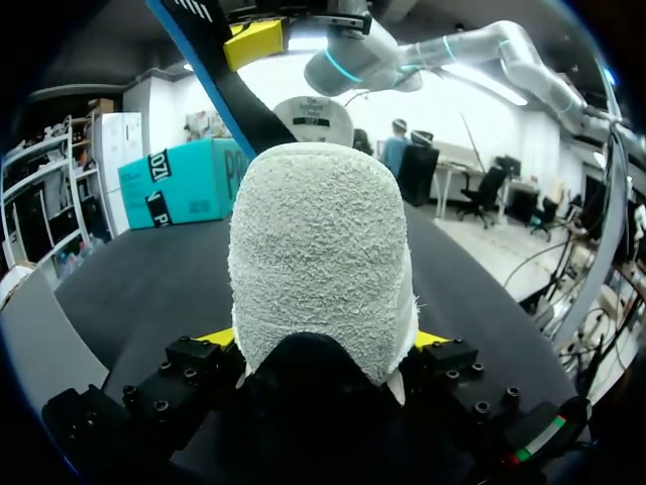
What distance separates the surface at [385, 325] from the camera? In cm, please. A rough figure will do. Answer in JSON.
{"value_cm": 6}

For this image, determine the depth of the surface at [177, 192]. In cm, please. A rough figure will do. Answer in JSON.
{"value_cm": 34}

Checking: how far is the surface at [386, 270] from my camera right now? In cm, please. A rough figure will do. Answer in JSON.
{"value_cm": 6}

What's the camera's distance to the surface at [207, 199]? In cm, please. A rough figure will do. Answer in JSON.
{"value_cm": 35}

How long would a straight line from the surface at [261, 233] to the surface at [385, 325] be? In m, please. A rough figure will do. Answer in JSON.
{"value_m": 0.05}

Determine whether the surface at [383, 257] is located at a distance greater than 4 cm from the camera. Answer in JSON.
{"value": true}

